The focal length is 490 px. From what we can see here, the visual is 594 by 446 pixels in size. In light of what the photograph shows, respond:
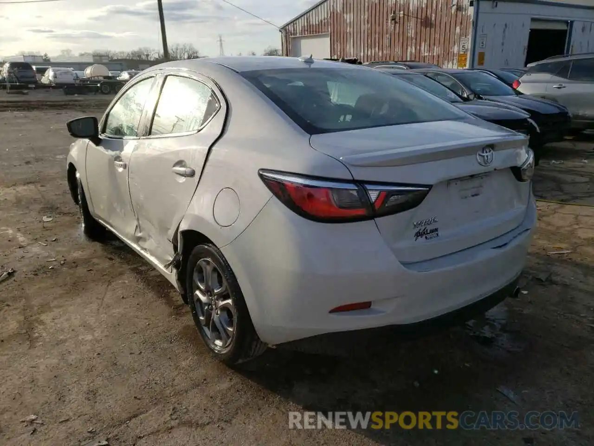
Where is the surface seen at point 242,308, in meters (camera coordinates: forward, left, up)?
(2.45, 0.27, -0.43)

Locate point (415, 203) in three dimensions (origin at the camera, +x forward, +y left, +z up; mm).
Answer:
(2098, -507, 82)

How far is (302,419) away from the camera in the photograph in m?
2.40

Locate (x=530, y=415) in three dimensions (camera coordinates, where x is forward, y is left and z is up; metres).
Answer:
(2.38, -1.13, -0.93)

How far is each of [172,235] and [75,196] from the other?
2923 millimetres

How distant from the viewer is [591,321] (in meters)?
3.22

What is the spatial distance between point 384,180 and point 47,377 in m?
2.18

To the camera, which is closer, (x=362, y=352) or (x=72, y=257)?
(x=362, y=352)

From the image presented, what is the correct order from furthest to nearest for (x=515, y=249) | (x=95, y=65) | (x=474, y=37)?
(x=95, y=65) → (x=474, y=37) → (x=515, y=249)

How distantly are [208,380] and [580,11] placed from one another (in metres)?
27.2

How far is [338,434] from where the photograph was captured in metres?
2.30

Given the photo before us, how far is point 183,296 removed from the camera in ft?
10.1

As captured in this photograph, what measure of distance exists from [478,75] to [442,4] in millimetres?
11742

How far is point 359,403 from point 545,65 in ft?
35.0

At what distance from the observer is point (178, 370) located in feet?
9.23

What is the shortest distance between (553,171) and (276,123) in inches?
255

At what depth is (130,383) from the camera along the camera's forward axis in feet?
8.83

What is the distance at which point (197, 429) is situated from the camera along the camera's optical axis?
92.6 inches

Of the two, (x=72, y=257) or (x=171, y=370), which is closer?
(x=171, y=370)

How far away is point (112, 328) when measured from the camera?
10.8ft

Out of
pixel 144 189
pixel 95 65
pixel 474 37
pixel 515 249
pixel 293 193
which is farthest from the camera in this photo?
pixel 95 65

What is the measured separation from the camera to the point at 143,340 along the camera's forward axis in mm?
3139
